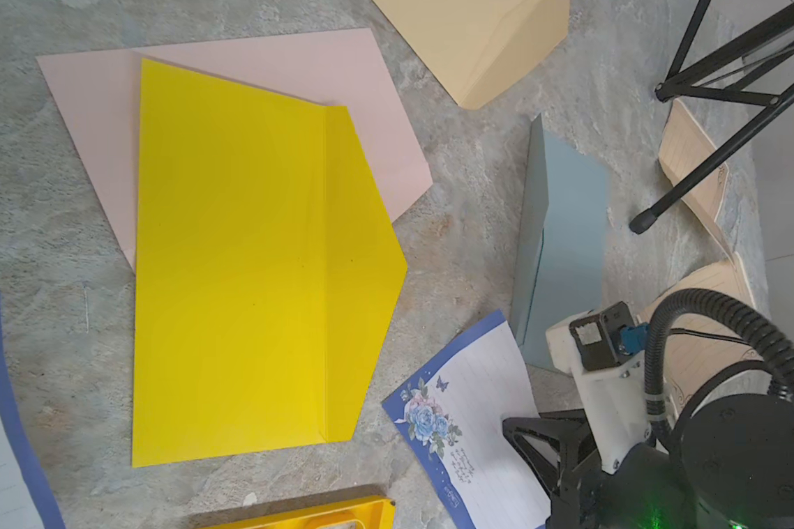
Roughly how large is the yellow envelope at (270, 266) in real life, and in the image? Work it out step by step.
Actual size ≈ 21.7 cm
Edge pixels: (266, 449), (274, 93)
Size in the image = sqrt((274 - 266)^2 + (449 - 93)^2) = 356 px
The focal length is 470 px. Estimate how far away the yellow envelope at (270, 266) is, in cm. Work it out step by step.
Distance = focal length * actual size / size in the image = 470 * 21.7 / 356 = 28.6 cm
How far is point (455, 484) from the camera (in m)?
0.36
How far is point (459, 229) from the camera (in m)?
0.39
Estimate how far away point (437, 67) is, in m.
0.40
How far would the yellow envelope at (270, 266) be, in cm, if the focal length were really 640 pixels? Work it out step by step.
Distance = focal length * actual size / size in the image = 640 * 21.7 / 356 = 39.0 cm
